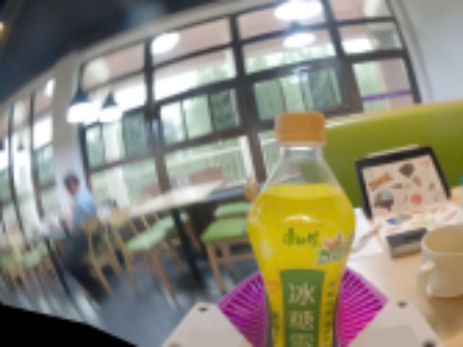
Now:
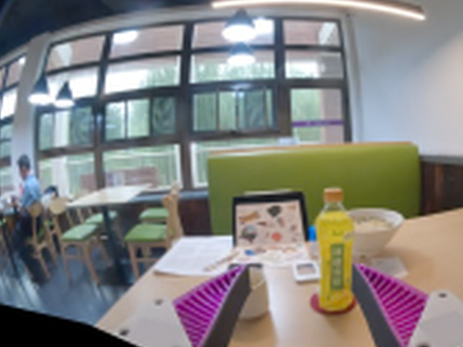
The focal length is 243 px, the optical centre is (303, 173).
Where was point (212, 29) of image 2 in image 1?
[257, 18]
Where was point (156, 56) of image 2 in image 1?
[205, 53]
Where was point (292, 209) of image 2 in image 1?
[425, 165]
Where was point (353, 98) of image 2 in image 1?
[416, 65]
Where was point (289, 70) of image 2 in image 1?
[347, 46]
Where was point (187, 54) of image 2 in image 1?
[237, 45]
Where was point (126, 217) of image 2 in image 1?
[198, 218]
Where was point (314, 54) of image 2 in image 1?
[364, 28]
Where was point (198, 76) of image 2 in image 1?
[254, 65]
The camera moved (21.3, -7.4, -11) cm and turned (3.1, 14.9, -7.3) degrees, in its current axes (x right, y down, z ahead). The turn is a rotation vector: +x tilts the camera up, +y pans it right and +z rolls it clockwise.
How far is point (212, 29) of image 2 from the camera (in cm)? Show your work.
In image 1: (257, 18)
Lens distortion: too large to triangulate
Estimated depth ≈ 280.3 cm
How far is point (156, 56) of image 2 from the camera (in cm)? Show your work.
In image 1: (205, 53)
Lens distortion: too large to triangulate
Estimated depth ≈ 257.4 cm
